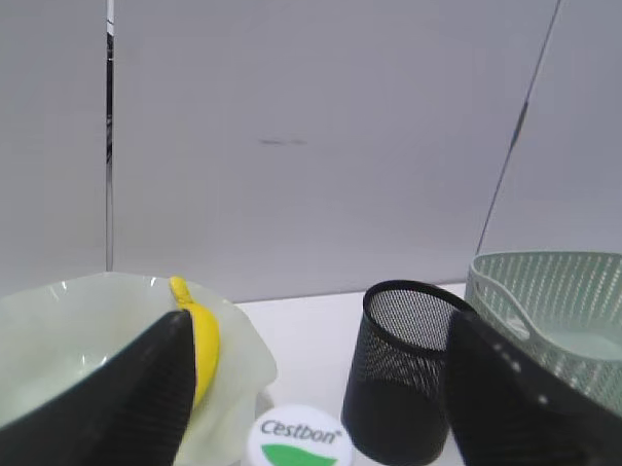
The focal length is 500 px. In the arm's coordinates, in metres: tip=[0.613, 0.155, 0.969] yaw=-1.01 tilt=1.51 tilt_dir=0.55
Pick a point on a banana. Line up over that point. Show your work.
Banana: at (206, 326)
Spot straight below the gripper: (291, 464)
Offset right in the picture: about -0.053 m
Offset up in the picture: about 0.207 m
Picture right, in the arm's axes = (cos(yaw), sin(yaw)) = (cos(-1.01), sin(-1.01)) = (0.532, -0.847)
Picture up, in the arm's axes = (-sin(yaw), cos(yaw)) = (0.847, 0.532)
Move = offset right * picture right + offset up * picture up = -0.053 * (0.532, -0.847) + 0.207 * (0.847, 0.532) = (0.147, 0.155) m
Goal = tip + move = (0.613, 0.155) + (0.147, 0.155) = (0.760, 0.310) m
Distance to move = sqrt(0.147^2 + 0.155^2) = 0.214 m
Already lined up (within 0.02 m)? 0.214 >= 0.02, so no
